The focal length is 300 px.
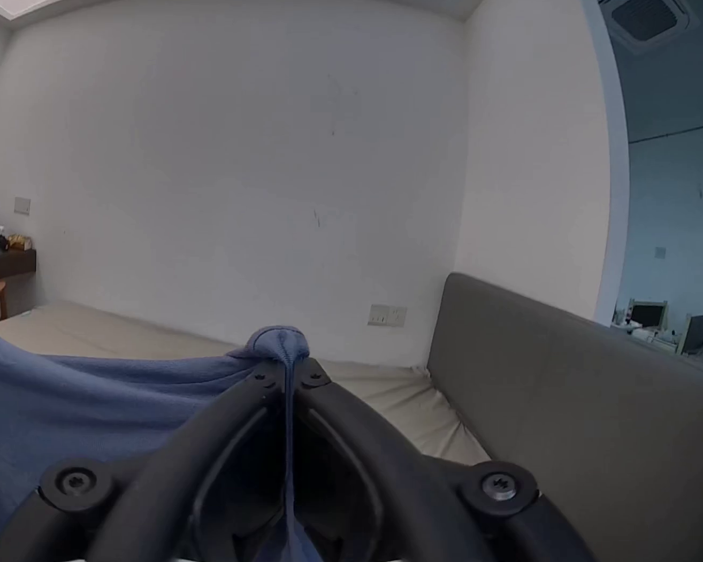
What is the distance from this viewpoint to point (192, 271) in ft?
4.13

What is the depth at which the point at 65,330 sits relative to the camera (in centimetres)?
91.9

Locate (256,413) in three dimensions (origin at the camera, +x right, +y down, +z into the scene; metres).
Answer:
(-0.025, 0.038, 0.079)

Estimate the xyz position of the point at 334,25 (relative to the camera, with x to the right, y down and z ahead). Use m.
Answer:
(-0.027, -1.214, 1.110)

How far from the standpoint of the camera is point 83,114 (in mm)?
980

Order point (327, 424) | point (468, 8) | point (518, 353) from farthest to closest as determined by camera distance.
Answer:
point (468, 8)
point (518, 353)
point (327, 424)

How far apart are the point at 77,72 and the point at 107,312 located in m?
1.40

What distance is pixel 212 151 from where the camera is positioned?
116.1 cm

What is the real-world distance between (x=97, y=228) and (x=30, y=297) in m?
0.78

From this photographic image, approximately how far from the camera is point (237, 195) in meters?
1.22

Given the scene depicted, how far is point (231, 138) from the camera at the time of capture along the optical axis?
3.814 feet

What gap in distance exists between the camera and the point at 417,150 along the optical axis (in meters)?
1.30

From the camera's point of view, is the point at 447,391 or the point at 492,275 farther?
the point at 447,391

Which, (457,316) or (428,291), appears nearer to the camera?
(457,316)

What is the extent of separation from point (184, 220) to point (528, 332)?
1402mm

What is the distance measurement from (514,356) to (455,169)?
902 mm

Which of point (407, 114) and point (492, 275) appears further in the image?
point (407, 114)

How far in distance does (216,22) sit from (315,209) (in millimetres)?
1102

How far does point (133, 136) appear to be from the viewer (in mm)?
1073

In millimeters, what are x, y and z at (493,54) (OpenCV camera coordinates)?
(693, -952, 1018)

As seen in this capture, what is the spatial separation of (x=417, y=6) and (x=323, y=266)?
1453 millimetres

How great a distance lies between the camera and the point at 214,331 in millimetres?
1330

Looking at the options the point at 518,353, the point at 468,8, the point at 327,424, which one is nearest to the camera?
the point at 327,424
